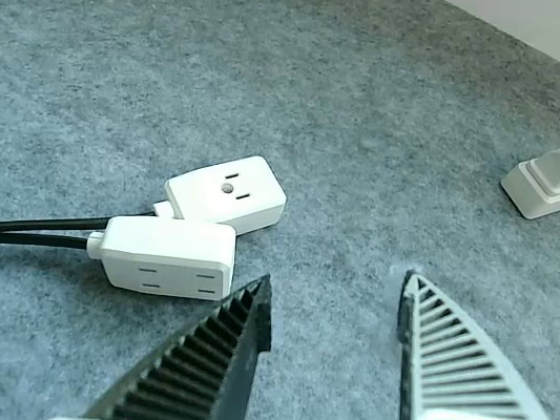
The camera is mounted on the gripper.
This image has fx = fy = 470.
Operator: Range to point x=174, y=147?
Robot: About 245 millimetres
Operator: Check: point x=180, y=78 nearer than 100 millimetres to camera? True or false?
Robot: False
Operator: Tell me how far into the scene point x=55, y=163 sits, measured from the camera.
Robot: About 225 millimetres
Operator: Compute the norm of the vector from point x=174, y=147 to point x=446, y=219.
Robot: About 150 millimetres
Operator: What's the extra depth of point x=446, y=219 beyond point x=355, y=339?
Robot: About 52 millimetres
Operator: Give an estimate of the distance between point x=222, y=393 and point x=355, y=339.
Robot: About 125 millimetres
